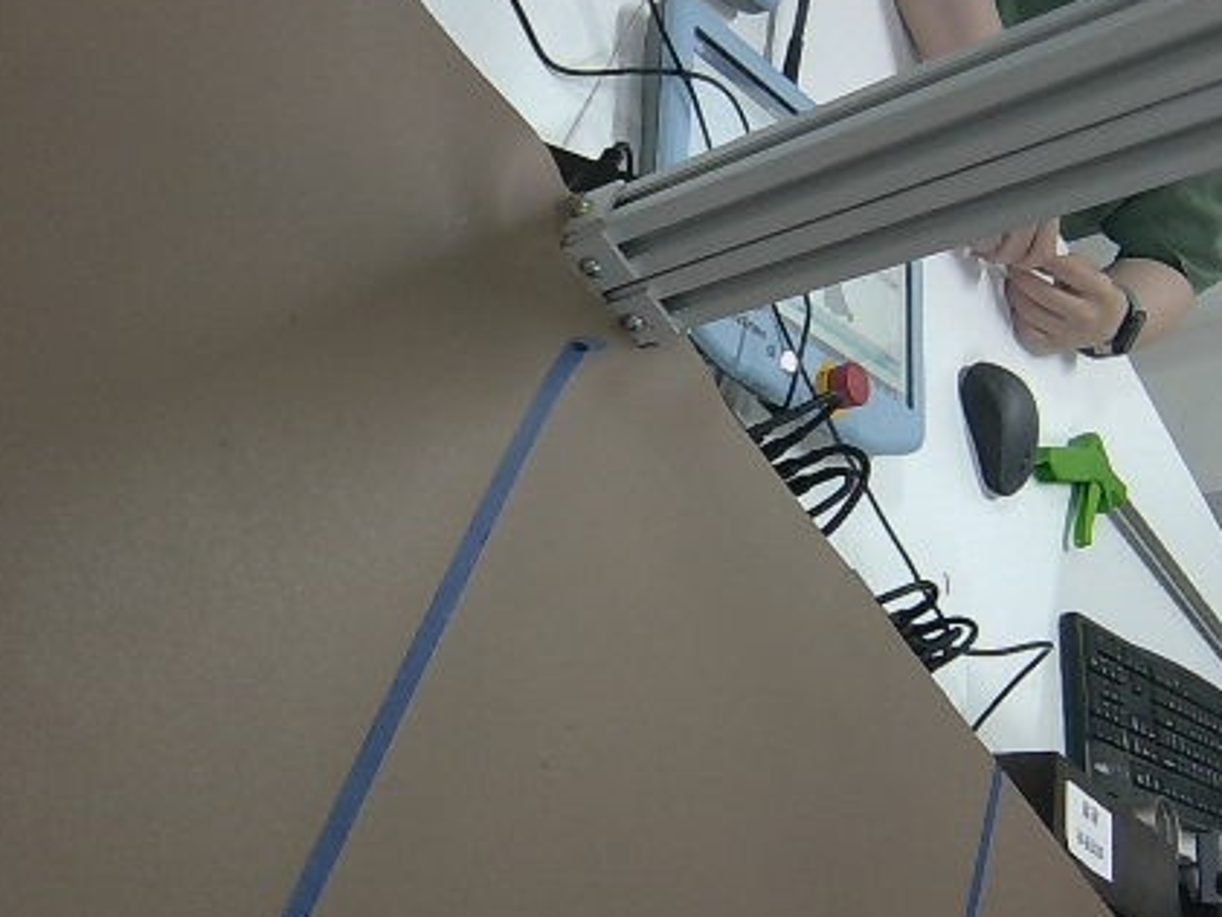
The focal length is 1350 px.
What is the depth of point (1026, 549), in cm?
111.0
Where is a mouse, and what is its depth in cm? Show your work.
Pixel: (997, 399)
Edge pixels: (987, 363), (1020, 486)
Size in the image = sqrt((1020 - 987)**2 + (486 - 363)**2) = 127 px
Real size ~ 10.3 cm
Distance from the camera = focal length * real size / size in the image = 1350 * 10.3 / 127 = 109.5 cm
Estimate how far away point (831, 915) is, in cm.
62.5
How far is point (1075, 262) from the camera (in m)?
1.16
